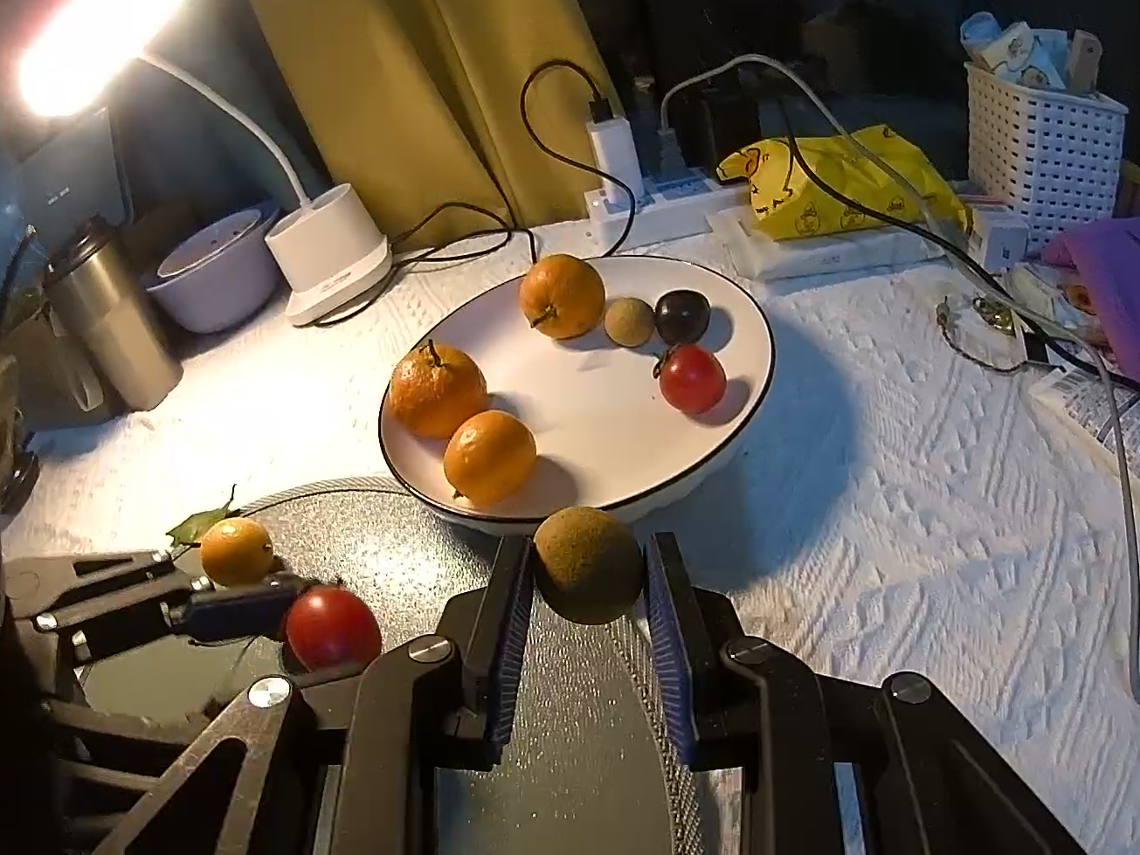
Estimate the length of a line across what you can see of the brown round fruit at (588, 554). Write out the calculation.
Physical size ≈ 2.7 cm
Edges: (587, 507), (591, 626)
Size in the image = sqrt((591 - 587)^2 + (626 - 507)^2) = 119 px
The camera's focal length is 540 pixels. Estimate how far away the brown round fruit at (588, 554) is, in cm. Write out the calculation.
Distance = focal length * physical size / size in the image = 540 * 2.7 / 119 = 12.3 cm
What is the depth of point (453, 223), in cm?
45.2
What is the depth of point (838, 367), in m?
0.231
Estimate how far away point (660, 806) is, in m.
0.117
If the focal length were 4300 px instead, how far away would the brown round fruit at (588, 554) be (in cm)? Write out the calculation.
Distance = focal length * physical size / size in the image = 4300 * 2.7 / 119 = 97.6 cm
